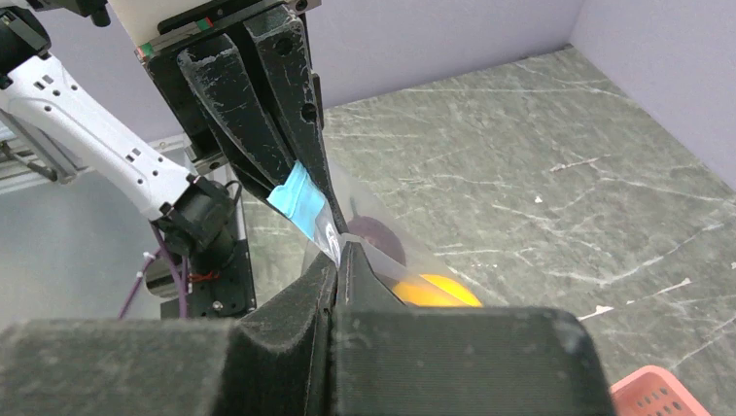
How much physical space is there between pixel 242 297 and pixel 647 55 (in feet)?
2.486

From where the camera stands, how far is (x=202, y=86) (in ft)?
0.524

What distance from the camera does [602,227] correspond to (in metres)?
0.599

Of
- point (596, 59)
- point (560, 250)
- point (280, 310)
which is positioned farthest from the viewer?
point (596, 59)

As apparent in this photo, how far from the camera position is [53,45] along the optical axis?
0.591 m

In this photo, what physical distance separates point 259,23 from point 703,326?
60.1cm

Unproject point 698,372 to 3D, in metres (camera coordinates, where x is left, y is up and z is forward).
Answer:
(-0.371, -0.185, 0.479)

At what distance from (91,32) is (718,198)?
0.940 m

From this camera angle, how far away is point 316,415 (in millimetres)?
63

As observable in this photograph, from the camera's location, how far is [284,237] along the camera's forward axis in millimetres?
630

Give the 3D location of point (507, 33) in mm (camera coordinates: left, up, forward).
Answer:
(-273, 343, 821)

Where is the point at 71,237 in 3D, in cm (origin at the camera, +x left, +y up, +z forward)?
(46.8, -4.7, 65.4)

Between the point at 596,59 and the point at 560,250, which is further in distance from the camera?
the point at 596,59

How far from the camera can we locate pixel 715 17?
59.0cm

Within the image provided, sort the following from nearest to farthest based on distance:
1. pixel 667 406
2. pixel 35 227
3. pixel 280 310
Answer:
pixel 280 310, pixel 667 406, pixel 35 227

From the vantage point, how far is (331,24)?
0.697 m

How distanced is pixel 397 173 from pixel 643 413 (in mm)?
435

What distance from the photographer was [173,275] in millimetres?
563

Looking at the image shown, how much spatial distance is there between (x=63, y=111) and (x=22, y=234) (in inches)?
15.10

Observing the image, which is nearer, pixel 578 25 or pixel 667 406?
pixel 667 406

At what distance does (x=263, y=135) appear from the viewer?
18.4cm

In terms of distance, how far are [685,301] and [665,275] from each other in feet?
0.124

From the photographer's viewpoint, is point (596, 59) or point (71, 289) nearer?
point (71, 289)
